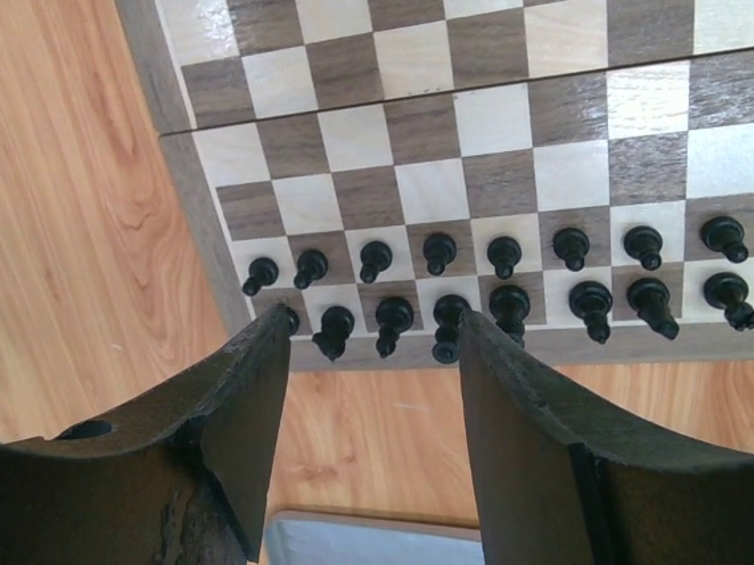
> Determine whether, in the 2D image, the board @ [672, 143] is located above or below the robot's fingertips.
above
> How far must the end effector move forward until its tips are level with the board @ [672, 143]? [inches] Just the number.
4.0
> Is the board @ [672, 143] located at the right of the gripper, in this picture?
yes
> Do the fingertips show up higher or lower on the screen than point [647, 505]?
higher
